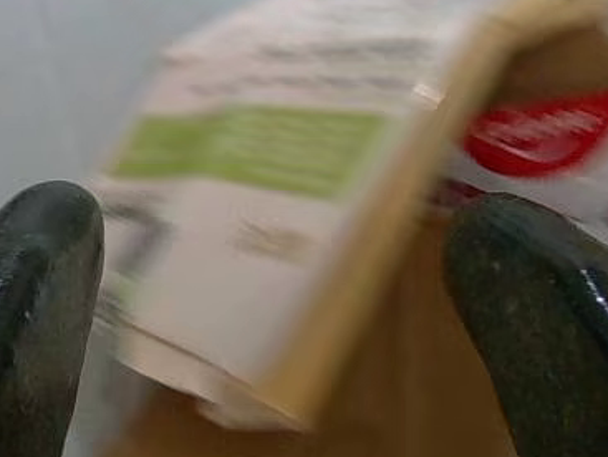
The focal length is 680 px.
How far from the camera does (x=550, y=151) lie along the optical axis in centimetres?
13.4

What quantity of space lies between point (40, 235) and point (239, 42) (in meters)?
0.127

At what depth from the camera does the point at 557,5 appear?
143 millimetres

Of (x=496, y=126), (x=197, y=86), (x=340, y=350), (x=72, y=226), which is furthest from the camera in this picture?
(x=197, y=86)

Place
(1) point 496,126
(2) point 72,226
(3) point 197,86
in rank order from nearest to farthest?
(2) point 72,226 < (1) point 496,126 < (3) point 197,86

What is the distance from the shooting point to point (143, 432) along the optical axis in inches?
4.98

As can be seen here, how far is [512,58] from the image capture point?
0.141 m

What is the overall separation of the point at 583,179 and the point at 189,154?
8.7cm

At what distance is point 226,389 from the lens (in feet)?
0.371

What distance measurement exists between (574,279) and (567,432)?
16mm

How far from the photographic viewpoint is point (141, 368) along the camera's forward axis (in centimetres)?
12.5

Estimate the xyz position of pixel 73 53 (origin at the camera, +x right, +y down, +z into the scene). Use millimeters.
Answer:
(-95, -72, 263)

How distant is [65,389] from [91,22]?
0.235m

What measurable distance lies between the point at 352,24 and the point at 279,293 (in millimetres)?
83

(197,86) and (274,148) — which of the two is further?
(197,86)

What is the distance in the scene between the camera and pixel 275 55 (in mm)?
174

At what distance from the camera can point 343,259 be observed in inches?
4.63

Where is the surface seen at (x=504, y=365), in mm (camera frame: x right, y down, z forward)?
(25, 17, 91)

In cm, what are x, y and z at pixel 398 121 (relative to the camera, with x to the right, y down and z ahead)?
(1.8, -2.1, 13.2)

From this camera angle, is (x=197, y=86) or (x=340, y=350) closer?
(x=340, y=350)

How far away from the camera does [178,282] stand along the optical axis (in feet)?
0.440

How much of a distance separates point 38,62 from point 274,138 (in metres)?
0.168

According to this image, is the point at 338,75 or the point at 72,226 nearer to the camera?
the point at 72,226
